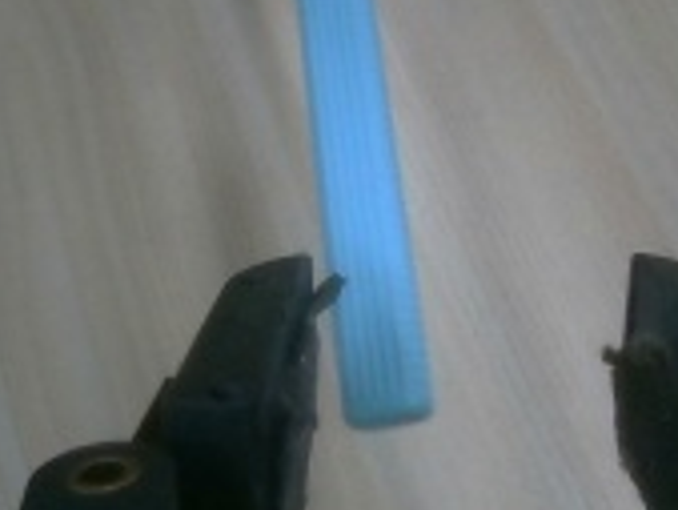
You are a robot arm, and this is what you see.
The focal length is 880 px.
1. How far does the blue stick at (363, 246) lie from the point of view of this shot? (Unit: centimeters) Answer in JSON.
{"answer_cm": 12.4}
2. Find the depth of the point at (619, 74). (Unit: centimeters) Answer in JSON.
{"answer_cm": 20.9}
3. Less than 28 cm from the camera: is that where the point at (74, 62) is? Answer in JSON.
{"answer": true}
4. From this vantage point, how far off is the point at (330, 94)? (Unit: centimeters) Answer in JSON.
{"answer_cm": 13.7}
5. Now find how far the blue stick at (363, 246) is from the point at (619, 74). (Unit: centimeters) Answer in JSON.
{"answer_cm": 11.5}
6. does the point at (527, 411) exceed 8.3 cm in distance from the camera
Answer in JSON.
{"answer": true}
